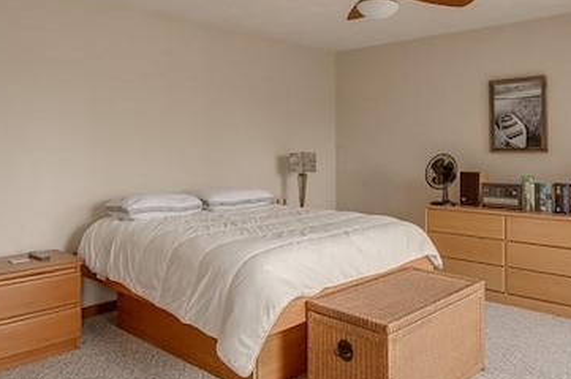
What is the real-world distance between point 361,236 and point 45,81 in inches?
102

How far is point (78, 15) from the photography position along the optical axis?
4018 mm

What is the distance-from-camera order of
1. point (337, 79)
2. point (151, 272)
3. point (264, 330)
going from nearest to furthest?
point (264, 330) → point (151, 272) → point (337, 79)

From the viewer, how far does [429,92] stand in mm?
4950

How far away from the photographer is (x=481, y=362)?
2712 mm

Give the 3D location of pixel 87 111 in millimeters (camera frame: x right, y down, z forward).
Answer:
(-1494, -611, 4086)

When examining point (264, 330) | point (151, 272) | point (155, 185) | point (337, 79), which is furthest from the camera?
point (337, 79)

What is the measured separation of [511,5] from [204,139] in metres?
2.95

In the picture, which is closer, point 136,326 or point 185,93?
point 136,326

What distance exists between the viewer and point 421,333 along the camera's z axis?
2273 mm

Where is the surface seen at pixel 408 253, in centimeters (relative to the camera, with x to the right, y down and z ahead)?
(85, 44, 326)

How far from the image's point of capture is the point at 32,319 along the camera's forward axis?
3.26 metres

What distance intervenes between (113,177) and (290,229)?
5.71 ft

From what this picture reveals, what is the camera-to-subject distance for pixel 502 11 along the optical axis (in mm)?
3901

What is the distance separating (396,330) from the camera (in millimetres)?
2132

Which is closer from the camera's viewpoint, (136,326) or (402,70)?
(136,326)

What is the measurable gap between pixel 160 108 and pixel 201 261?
210 cm

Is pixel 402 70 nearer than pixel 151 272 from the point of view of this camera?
No

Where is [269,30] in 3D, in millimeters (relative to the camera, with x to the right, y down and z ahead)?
(-130, -1560, 4867)

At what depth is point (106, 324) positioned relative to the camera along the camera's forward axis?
395 cm

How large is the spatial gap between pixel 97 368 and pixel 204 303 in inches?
36.7

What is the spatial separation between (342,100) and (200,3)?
2.29 meters
